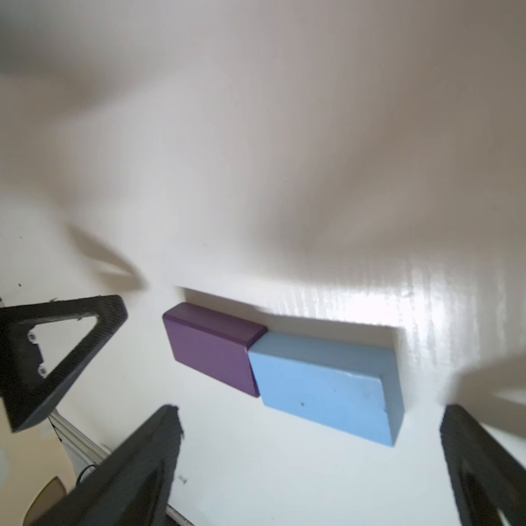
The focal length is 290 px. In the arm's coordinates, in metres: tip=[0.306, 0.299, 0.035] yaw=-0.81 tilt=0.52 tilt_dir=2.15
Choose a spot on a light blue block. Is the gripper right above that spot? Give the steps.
Light blue block: at (327, 387)
Spot straight below the gripper: (328, 393)
Gap right in the image ≈ -0.001 m
Gap up in the image ≈ 0.002 m
Image right, in the arm's axes = (cos(yaw), sin(yaw)) = (cos(-0.81), sin(-0.81)) = (0.689, -0.724)
Image up, in the arm's axes = (-sin(yaw), cos(yaw)) = (0.724, 0.689)
Move = gap right * image right + gap up * image up = -0.001 * (0.689, -0.724) + 0.002 * (0.724, 0.689) = (0.001, 0.002) m
Goal = tip + move = (0.306, 0.299) + (0.001, 0.002) = (0.307, 0.301) m
Length of the move = sqrt(0.001^2 + 0.002^2) = 0.002 m
Lined up (within 0.02 m)? 0.002 < 0.02, so yes
